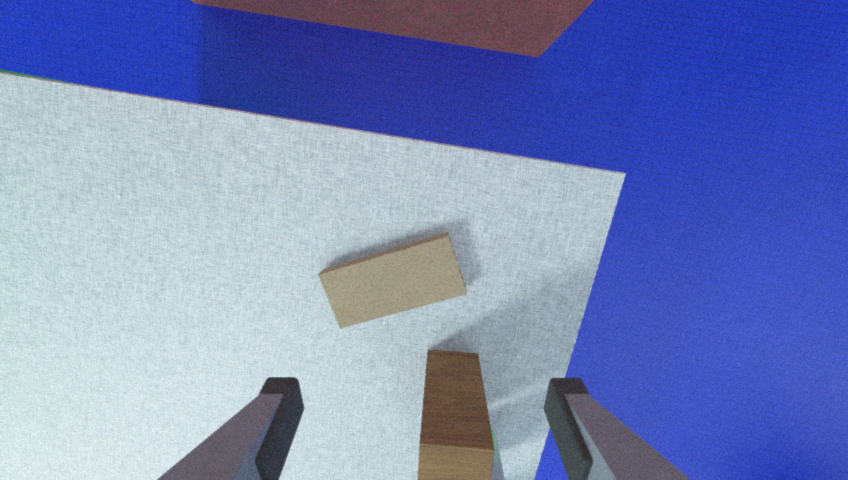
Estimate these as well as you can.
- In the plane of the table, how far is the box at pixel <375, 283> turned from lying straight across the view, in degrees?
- 18°
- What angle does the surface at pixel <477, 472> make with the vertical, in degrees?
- 90°
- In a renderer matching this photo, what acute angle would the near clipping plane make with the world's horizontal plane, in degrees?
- 14°
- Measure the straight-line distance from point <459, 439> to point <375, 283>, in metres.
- 0.209 m
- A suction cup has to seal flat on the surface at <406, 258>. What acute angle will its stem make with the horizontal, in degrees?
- 90°
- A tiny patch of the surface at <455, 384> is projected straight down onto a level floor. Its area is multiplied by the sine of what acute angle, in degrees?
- 0°
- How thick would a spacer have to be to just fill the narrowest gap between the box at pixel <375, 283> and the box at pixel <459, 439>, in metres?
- 0.077 m
